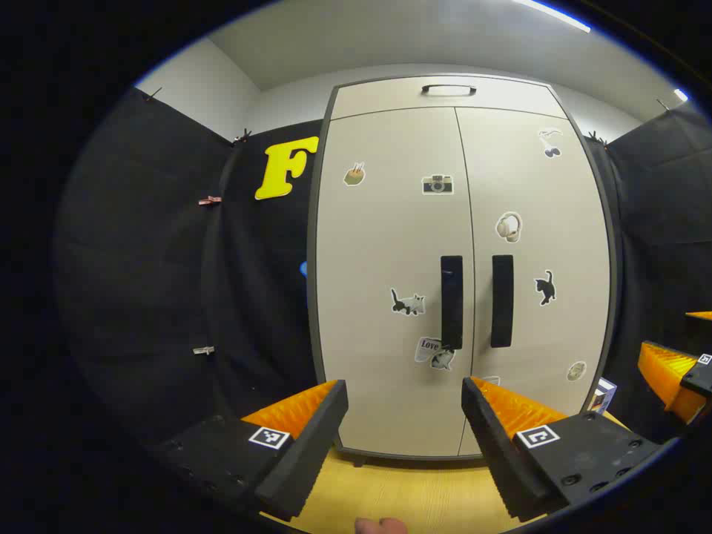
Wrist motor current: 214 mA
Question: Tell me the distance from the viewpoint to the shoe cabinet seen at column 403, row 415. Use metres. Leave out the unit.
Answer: 0.345

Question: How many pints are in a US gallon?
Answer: There are 8 pints in a US gallon.

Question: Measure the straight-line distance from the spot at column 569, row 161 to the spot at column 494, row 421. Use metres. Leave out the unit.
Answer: 0.483

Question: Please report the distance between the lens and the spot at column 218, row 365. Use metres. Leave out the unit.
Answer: 0.866

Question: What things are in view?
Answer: A pale cabinet with stickers and dark handles, a yellow letter F, black curtains, clips and gripper fingers with orange parts.

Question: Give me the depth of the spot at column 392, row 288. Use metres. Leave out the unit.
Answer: 0.354

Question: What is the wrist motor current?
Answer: The wrist motor current is 214 mA.

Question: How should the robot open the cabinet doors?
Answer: Grip a handle and pull gently

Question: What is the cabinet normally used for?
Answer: Storing things

